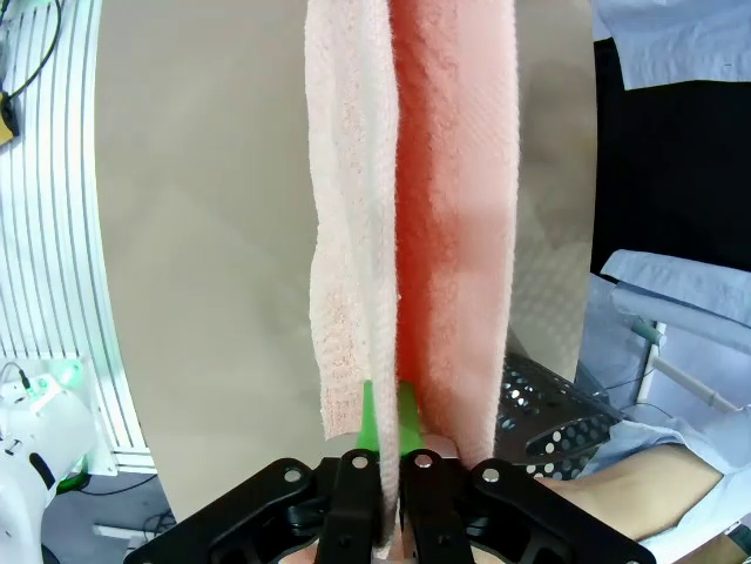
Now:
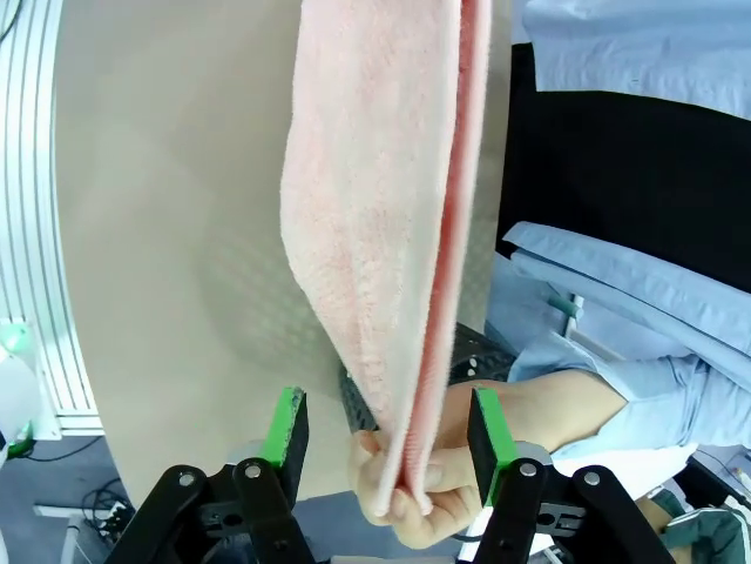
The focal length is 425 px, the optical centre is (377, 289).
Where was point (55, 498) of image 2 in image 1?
[116, 519]
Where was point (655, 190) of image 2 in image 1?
out of view
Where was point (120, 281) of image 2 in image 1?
[169, 322]
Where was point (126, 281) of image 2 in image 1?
[176, 322]
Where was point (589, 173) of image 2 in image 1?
[692, 184]
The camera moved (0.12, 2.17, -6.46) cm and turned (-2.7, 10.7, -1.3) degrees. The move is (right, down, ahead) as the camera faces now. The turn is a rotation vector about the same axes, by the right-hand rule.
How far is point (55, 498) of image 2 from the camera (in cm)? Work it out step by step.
In image 1: (116, 519)
Lens distortion: too large to triangulate
Depth by eye: about 144.9 cm
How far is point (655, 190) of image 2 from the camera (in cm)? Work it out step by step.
In image 1: out of view, so can't triangulate
Depth by eye: about 38.5 cm
